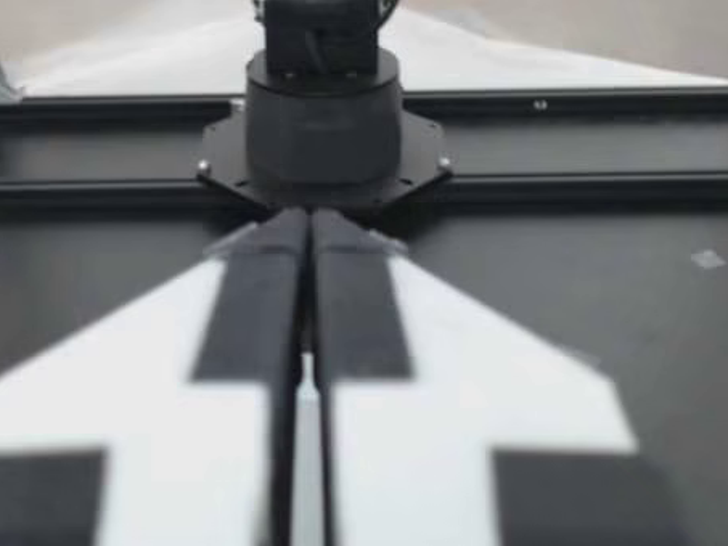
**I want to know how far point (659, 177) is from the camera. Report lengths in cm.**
about 82.4 centimeters

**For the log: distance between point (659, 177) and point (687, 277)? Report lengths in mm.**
about 124 millimeters

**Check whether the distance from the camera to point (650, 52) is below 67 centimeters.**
no

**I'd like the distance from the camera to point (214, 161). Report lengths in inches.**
about 31.9 inches

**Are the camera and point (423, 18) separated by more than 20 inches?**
yes

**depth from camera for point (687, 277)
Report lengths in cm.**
about 72.8 centimeters

